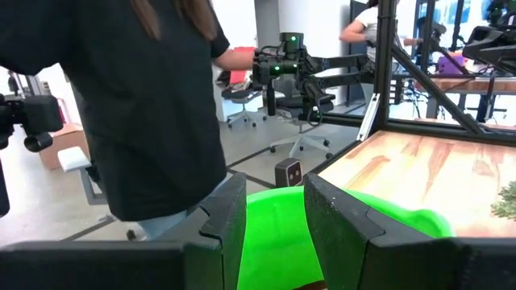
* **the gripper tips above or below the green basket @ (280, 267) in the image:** above
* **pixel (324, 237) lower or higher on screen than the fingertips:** lower
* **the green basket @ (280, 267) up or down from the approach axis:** down
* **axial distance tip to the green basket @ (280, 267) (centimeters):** 8
